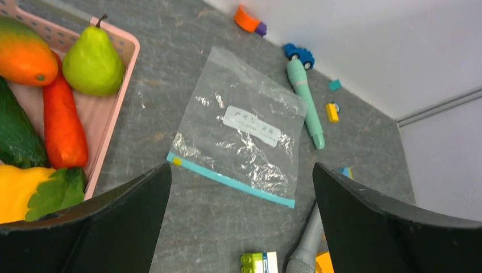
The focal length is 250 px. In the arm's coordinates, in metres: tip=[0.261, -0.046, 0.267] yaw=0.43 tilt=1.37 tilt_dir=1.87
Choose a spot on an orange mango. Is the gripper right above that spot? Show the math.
Orange mango: at (23, 57)
Going straight down, the gripper lands at: (145, 218)
Gap right in the picture ≈ -0.172 m
Gap up in the picture ≈ 0.150 m
Picture right, in the arm's axes = (cos(yaw), sin(yaw)) = (cos(0.43), sin(0.43)) = (0.909, 0.417)
Picture up, in the arm's axes = (-sin(yaw), cos(yaw)) = (-0.417, 0.909)
Move = gap right × picture right + gap up × picture up = -0.172 × (0.909, 0.417) + 0.150 × (-0.417, 0.909) = (-0.219, 0.065) m
New position = tip + move = (0.261, -0.046) + (-0.219, 0.065) = (0.042, 0.019) m
Length of the move = √((-0.219)² + 0.065²) = 0.228 m
Lined up (within 0.02 m)? 0.228 ≥ 0.02, so no
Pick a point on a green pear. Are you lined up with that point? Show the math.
Green pear: at (92, 63)
Going straight down, the gripper lands at: (145, 218)
Gap right in the picture ≈ -0.110 m
Gap up in the picture ≈ 0.173 m
Picture right, in the arm's axes = (cos(yaw), sin(yaw)) = (cos(0.43), sin(0.43)) = (0.909, 0.417)
Picture up, in the arm's axes = (-sin(yaw), cos(yaw)) = (-0.417, 0.909)
Move = gap right × picture right + gap up × picture up = -0.110 × (0.909, 0.417) + 0.173 × (-0.417, 0.909) = (-0.172, 0.111) m
New position = tip + move = (0.261, -0.046) + (-0.172, 0.111) = (0.089, 0.065) m
Length of the move = √((-0.172)² + 0.111²) = 0.205 m
Lined up (within 0.02 m)? 0.205 ≥ 0.02, so no
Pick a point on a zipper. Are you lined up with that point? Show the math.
Zipper: at (230, 181)
Going straight down, the gripper lands at: (145, 218)
Gap right in the picture ≈ 0.134 m
Gap up in the picture ≈ 0.074 m
Picture right, in the arm's axes = (cos(yaw), sin(yaw)) = (cos(0.43), sin(0.43)) = (0.909, 0.417)
Picture up, in the arm's axes = (-sin(yaw), cos(yaw)) = (-0.417, 0.909)
Move = gap right × picture right + gap up × picture up = 0.134 × (0.909, 0.417) + 0.074 × (-0.417, 0.909) = (0.091, 0.123) m
New position = tip + move = (0.261, -0.046) + (0.091, 0.123) = (0.352, 0.077) m
Length of the move = √(0.091² + 0.123²) = 0.153 m
Lined up (within 0.02 m)? 0.153 ≥ 0.02, so no
